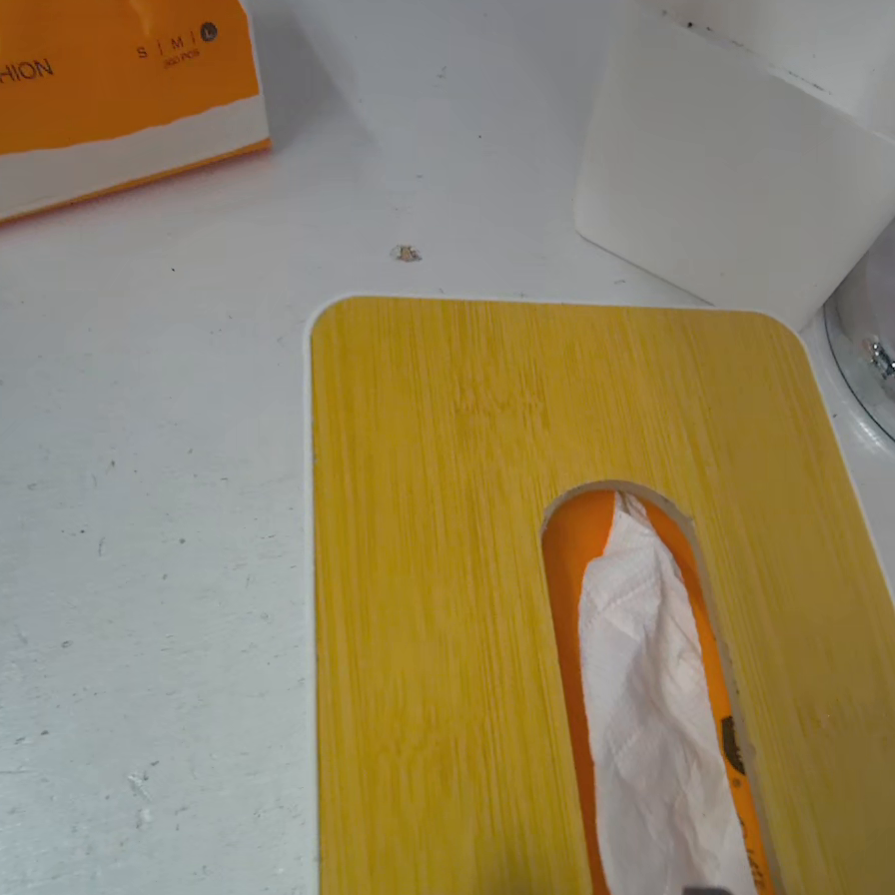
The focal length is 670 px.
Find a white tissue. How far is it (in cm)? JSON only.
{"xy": [671, 841], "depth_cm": 12.6}
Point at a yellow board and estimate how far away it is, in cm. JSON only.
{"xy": [477, 404], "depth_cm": 15.9}
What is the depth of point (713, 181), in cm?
26.6
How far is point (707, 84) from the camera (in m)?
0.24
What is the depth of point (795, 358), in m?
0.19
